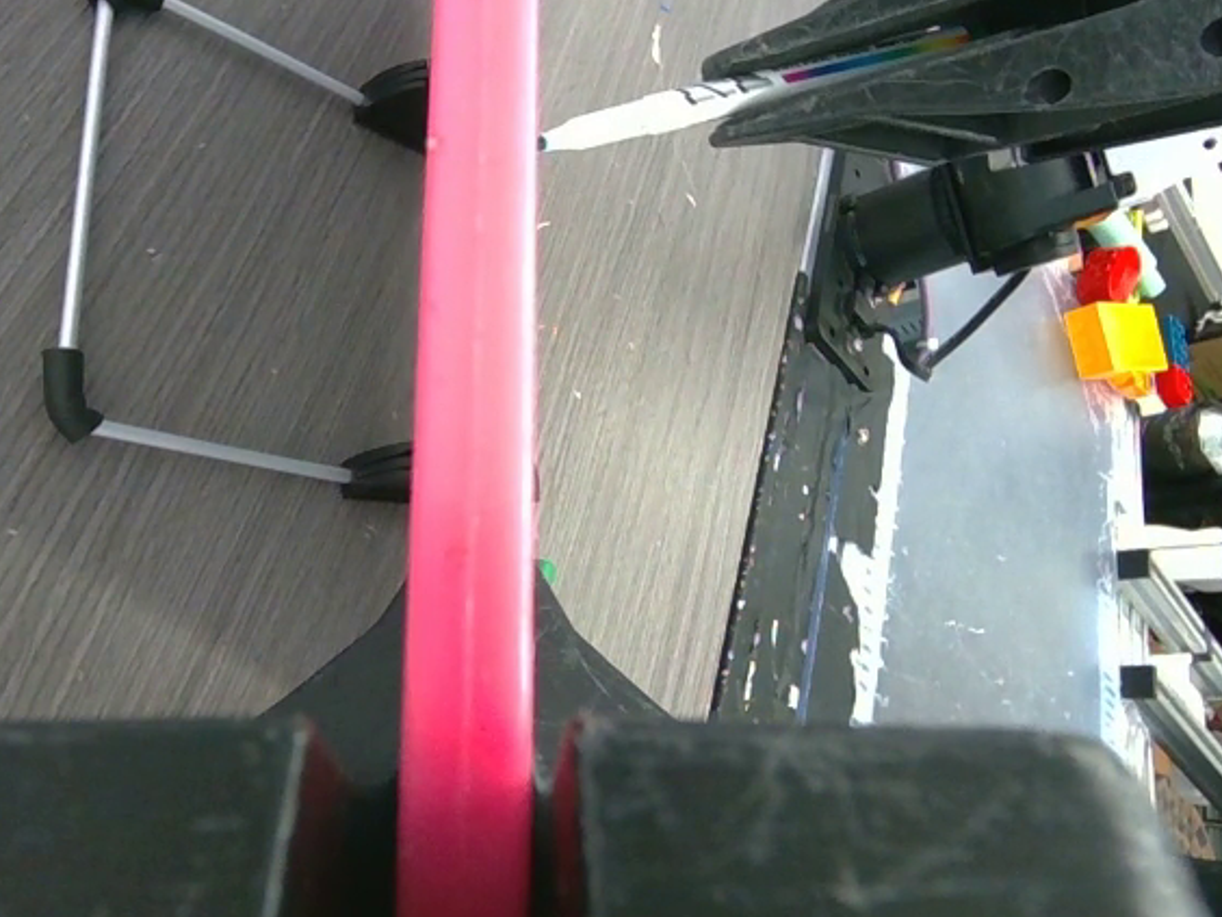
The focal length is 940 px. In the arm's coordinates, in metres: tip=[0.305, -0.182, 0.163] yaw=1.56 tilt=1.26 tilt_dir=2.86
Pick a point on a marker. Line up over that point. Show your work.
Marker: at (700, 102)
Where the gripper would land: (133, 643)
Error right in the image ≈ 0.083 m
Error up in the image ≈ 0.133 m
Image right, in the arm's axes = (cos(yaw), sin(yaw)) = (cos(1.56), sin(1.56)) = (0.011, 1.000)
Image up, in the arm's axes = (-sin(yaw), cos(yaw)) = (-1.000, 0.011)
Move = error right × image right + error up × image up = 0.083 × (0.011, 1.000) + 0.133 × (-1.000, 0.011) = (-0.132, 0.084) m
Goal = tip + move = (0.305, -0.182) + (-0.132, 0.084) = (0.173, -0.098) m
Distance to move = √((-0.132)² + 0.084²) = 0.156 m
Lined up before moving (within 0.02 m)? 0.156 ≥ 0.02, so no
